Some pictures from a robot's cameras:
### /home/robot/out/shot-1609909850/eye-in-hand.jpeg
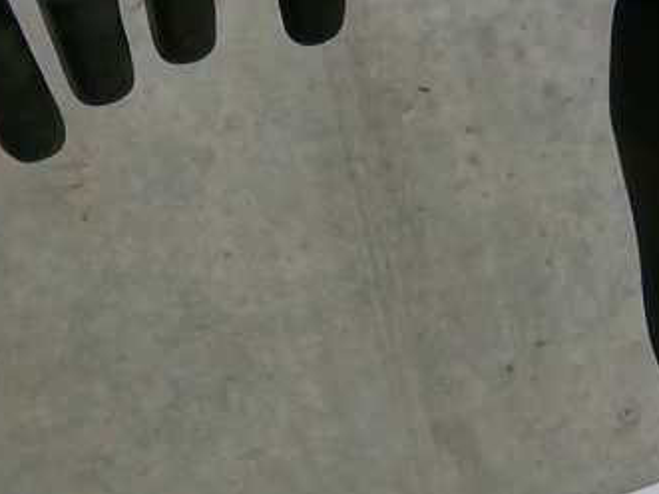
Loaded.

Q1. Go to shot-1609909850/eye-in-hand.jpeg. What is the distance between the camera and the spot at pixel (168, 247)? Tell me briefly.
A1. It's about 67.4 cm away.

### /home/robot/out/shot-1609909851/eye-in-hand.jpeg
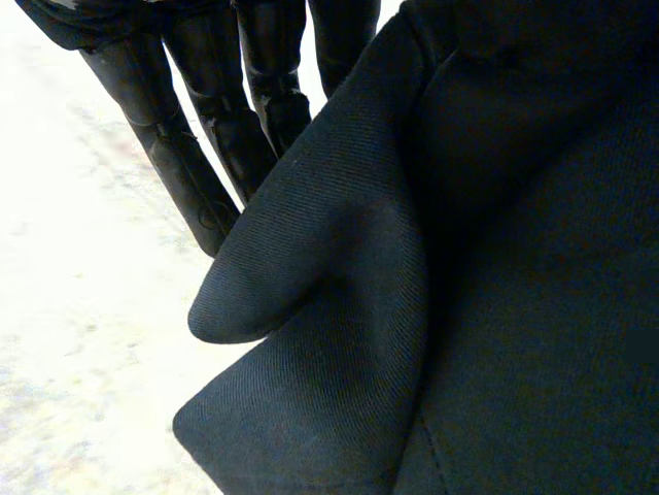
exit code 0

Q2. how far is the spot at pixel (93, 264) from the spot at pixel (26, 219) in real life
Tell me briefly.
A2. About 9.2 cm, straight-line.

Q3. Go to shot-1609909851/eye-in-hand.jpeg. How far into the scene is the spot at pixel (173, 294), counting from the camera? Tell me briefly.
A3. It's roughly 54.9 cm from the lens.

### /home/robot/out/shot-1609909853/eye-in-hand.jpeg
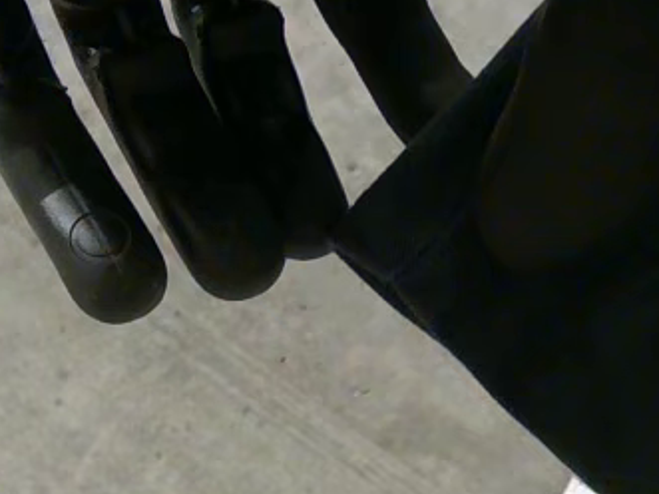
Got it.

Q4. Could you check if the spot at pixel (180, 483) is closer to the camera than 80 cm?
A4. yes

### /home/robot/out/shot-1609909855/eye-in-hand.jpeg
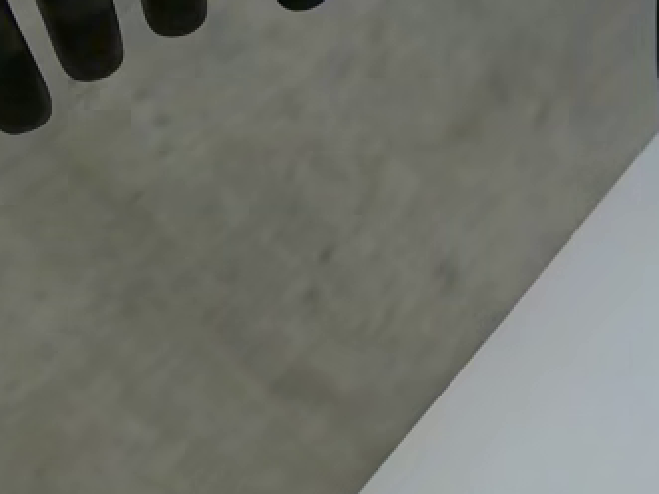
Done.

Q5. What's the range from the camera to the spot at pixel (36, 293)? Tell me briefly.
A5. The depth is 62.5 cm.

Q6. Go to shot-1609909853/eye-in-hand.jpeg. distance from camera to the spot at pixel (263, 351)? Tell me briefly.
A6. 50.6 cm.

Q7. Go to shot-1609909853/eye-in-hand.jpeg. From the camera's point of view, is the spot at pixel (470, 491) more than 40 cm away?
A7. yes

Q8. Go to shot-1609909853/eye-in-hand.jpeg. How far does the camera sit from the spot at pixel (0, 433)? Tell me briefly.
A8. 46.2 cm.

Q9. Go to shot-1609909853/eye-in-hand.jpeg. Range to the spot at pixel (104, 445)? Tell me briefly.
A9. Depth: 47.0 cm.

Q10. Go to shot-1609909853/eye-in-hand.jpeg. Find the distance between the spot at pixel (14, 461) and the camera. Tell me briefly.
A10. About 45.8 cm from the camera.

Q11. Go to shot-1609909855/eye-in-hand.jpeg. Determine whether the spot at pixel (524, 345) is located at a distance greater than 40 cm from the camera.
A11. yes

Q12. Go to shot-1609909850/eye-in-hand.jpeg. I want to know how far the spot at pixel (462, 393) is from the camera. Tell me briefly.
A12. The camera is 72.8 cm from the spot at pixel (462, 393).

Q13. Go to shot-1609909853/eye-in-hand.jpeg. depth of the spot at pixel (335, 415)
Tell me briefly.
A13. The depth is 50.1 cm.

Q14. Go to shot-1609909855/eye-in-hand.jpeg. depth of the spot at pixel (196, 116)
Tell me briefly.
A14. 70.1 cm or so.

